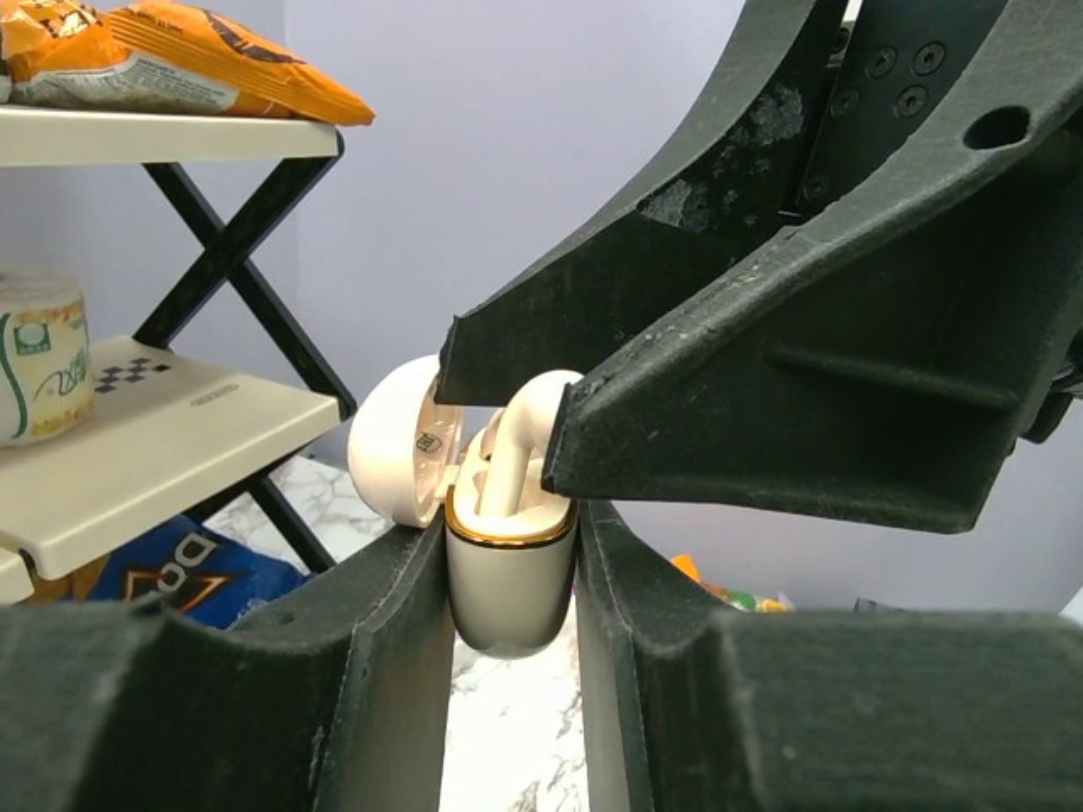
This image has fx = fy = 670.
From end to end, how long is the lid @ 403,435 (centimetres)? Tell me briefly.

Somewhere around 3.0 cm.

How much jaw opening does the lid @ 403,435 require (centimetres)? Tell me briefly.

Close to 2.1 cm.

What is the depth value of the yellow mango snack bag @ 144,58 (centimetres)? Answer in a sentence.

Its depth is about 32.4 cm.

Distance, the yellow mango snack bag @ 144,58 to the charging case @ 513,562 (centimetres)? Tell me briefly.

Roughly 35.8 cm.

